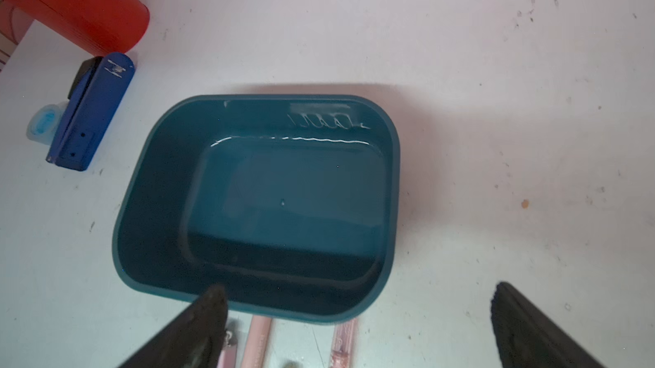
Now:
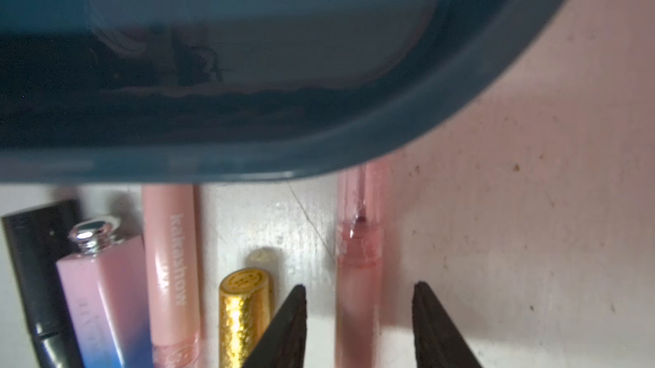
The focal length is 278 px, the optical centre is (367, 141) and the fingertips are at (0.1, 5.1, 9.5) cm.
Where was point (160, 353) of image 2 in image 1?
out of view
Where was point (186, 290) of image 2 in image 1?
out of view
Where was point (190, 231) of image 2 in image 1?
[264, 345]
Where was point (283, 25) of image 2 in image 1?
[320, 256]
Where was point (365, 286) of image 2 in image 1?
out of view
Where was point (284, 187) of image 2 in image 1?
[310, 329]
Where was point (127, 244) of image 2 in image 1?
[231, 348]
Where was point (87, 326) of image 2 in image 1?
out of view
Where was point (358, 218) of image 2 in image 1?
[340, 349]
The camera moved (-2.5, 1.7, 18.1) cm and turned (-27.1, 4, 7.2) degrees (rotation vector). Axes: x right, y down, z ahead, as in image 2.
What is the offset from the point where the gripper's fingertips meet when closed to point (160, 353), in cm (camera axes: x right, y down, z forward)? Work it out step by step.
Same point in image 1: out of view, so can't triangulate
Estimated depth ≈ 11.3 cm
Right of the camera ≈ -8.4 cm
Down from the camera ≈ 8.1 cm
From the fingertips = (right, down, depth) − fingertips = (-8.4, 8.1, 11.3) − (0.1, 5.1, 9.5) = (-8.5, 3.0, 1.8) cm
Between the fingers? no
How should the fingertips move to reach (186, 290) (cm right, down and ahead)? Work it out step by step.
Same point in image 1: out of view, so can't triangulate
Estimated depth ≈ 11.3 cm
Right of the camera ≈ -7.4 cm
Down from the camera ≈ 5.7 cm
From the fingertips = (right, down, depth) − fingertips = (-7.4, 5.7, 11.3) − (0.1, 5.1, 9.5) = (-7.5, 0.6, 1.8) cm
Between the fingers? no
